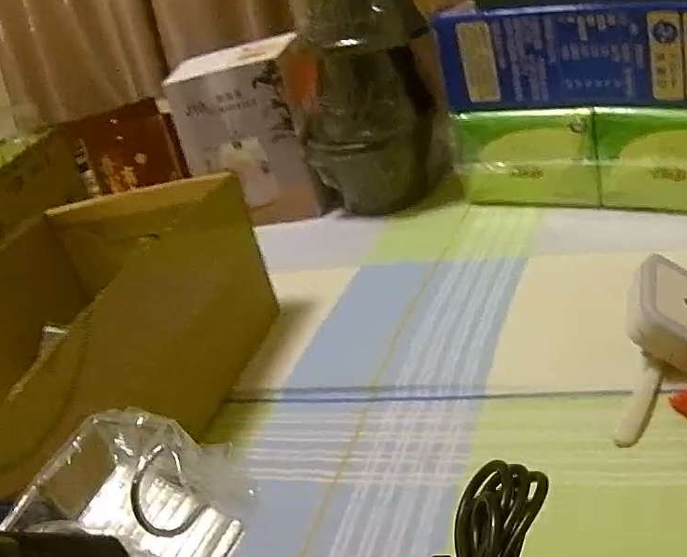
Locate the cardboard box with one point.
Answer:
(115, 322)

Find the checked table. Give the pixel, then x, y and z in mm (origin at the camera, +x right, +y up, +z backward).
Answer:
(582,509), at (119, -116, -323)

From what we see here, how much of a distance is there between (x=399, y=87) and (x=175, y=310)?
1.055 feet

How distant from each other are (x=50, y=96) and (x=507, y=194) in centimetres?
179.8

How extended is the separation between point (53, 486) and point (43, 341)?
40.8 centimetres

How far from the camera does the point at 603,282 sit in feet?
1.636

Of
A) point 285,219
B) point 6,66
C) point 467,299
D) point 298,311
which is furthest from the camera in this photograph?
point 6,66

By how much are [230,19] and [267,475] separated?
5.071 feet

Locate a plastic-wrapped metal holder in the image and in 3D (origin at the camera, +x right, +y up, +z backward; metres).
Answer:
(125,509), at (-0.072, -0.069, -0.206)

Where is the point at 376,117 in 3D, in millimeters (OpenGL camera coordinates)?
(26, 151, -643)

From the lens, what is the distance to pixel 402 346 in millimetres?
495

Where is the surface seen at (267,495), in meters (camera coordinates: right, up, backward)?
(-0.047, -0.126, -0.398)

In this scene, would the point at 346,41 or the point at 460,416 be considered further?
the point at 346,41

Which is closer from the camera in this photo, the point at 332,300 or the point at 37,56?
the point at 332,300

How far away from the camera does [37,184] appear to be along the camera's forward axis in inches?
55.76

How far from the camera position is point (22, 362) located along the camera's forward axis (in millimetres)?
564

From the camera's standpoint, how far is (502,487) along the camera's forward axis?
0.467 ft

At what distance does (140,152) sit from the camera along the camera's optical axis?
74.8 cm

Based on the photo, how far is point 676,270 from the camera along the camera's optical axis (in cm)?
40.0

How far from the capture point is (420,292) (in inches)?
21.73
